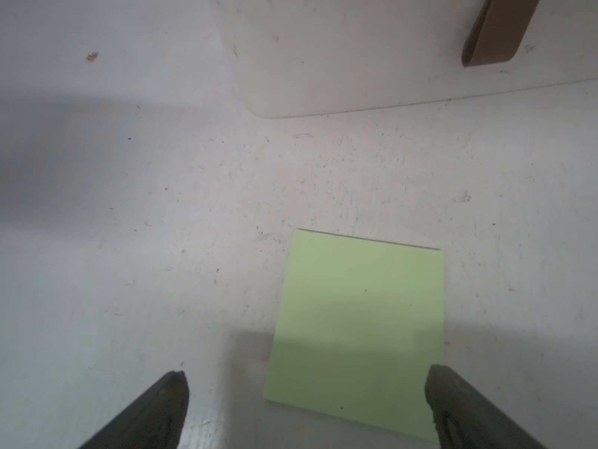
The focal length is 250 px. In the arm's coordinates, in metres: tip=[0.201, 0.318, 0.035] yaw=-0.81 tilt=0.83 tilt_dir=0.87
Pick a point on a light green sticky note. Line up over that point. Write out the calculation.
Light green sticky note: at (358, 343)
Going straight down, the gripper lands at: (300, 368)
Error right in the image ≈ 0.028 m
Error up in the image ≈ 0.011 m
Image right, in the arm's axes = (cos(yaw), sin(yaw)) = (cos(-0.81), sin(-0.81)) = (0.689, -0.724)
Image up, in the arm's axes = (-sin(yaw), cos(yaw)) = (0.724, 0.689)
Move = error right × image right + error up × image up = 0.028 × (0.689, -0.724) + 0.011 × (0.724, 0.689) = (0.027, -0.013) m
New position = tip + move = (0.201, 0.318) + (0.027, -0.013) = (0.228, 0.305) m
Length of the move = √(0.027² + (-0.013)²) = 0.030 m
Lined up already (within 0.02 m)? 0.030 ≥ 0.02, so no
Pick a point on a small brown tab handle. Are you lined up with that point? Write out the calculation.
Small brown tab handle: at (495, 38)
Going straight down, the gripper lands at: (300, 368)
Error right in the image ≈ 0.090 m
Error up in the image ≈ 0.130 m
Image right, in the arm's axes = (cos(yaw), sin(yaw)) = (cos(-0.81), sin(-0.81)) = (0.689, -0.724)
Image up, in the arm's axes = (-sin(yaw), cos(yaw)) = (0.724, 0.689)
Move = error right × image right + error up × image up = 0.090 × (0.689, -0.724) + 0.130 × (0.724, 0.689) = (0.156, 0.024) m
New position = tip + move = (0.201, 0.318) + (0.156, 0.024) = (0.357, 0.342) m
Length of the move = √(0.156² + 0.024²) = 0.158 m
Lined up (within 0.02 m)? 0.158 ≥ 0.02, so no
